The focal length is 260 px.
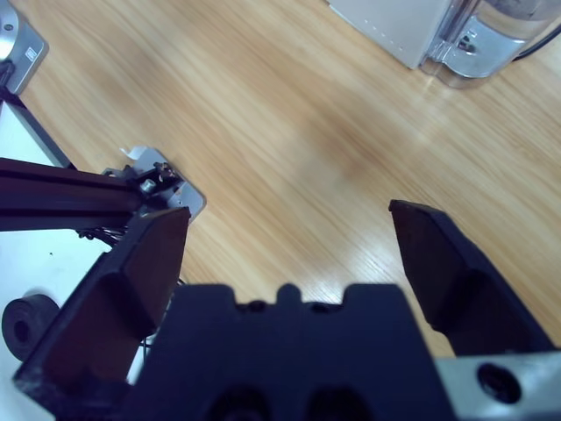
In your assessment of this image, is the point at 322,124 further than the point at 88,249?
No

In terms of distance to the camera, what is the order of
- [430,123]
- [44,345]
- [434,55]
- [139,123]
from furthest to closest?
[139,123]
[430,123]
[434,55]
[44,345]

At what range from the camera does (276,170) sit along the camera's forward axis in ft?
1.04

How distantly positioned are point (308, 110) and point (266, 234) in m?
0.16

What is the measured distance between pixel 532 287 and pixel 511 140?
154 mm

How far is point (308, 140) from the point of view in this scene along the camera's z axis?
0.31 meters

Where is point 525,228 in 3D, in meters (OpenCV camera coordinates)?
(0.246, 0.006, 0.265)

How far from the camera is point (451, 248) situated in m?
0.08

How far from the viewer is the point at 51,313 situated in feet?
1.25

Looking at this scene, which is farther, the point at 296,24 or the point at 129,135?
the point at 129,135

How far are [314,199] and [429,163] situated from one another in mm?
131

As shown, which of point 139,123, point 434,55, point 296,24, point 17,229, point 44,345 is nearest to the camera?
point 44,345

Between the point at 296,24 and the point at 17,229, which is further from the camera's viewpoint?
the point at 296,24

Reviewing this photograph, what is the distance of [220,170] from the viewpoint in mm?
333

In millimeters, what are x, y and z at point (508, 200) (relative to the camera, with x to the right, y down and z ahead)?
(230, -23, 268)

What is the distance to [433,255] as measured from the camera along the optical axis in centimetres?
9.1

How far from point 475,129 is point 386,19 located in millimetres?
145

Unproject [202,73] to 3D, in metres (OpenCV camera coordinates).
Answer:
(-0.110, -0.194, 0.336)

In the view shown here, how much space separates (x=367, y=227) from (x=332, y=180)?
0.223 ft

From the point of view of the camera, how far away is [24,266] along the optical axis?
1.333ft

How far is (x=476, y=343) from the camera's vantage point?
7.5 cm

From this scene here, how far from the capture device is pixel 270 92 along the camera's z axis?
1.046ft

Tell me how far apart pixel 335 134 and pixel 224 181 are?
0.484ft
